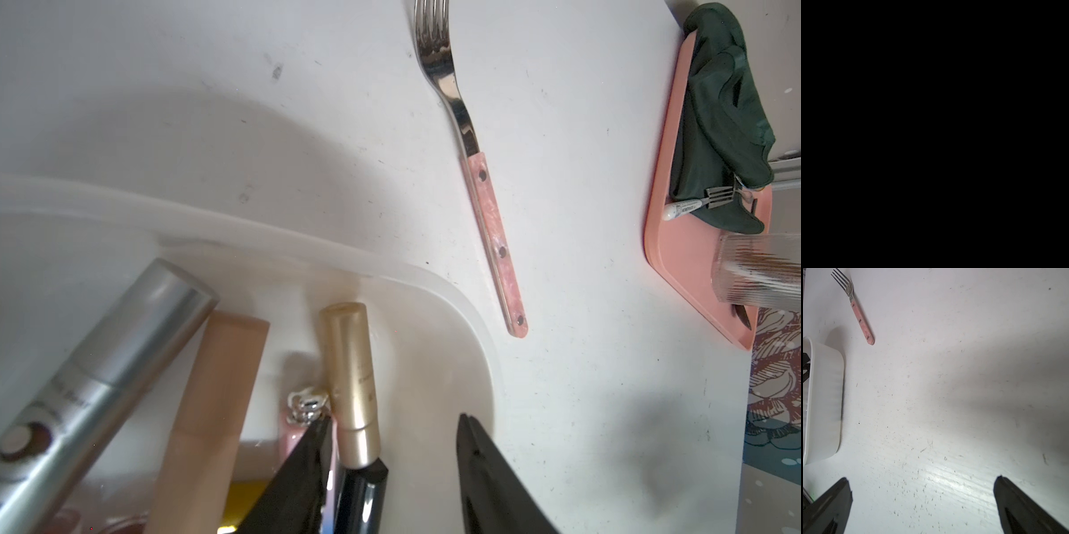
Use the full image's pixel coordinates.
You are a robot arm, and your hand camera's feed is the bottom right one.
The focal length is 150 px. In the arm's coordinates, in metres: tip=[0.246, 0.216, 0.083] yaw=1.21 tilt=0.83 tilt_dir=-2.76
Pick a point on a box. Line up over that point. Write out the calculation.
Box: pixel (824, 406)
Spot straight below the gripper: (967, 459)
Error right in the picture ≈ -0.259 m
Error up in the picture ≈ 0.060 m
Picture right, in the arm's axes = (cos(yaw), sin(yaw)) = (cos(1.21), sin(1.21)) = (0.353, 0.936)
Picture up, in the arm's axes = (-sin(yaw), cos(yaw)) = (-0.936, 0.353)
Move = error right × picture right + error up × picture up = -0.259 × (0.353, 0.936) + 0.060 × (-0.936, 0.353) = (-0.148, -0.221) m
Goal = tip + move = (0.246, 0.216) + (-0.148, -0.221) = (0.098, -0.005) m
Distance to move = √((-0.148)² + (-0.221)²) = 0.266 m
Lined up before the move (within 0.02 m)? 0.266 ≥ 0.02, so no
